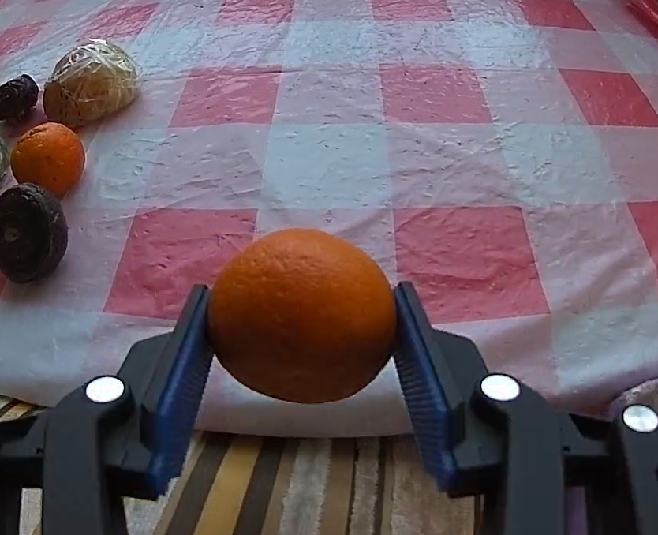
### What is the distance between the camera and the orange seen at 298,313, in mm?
98 mm

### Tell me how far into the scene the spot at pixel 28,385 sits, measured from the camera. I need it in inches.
6.2 in

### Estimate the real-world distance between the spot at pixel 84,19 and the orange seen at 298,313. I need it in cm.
36.9 cm

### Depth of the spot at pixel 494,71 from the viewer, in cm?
25.7 cm

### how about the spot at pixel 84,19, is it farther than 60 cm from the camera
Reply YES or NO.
NO

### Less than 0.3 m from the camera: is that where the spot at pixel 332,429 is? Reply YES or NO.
YES

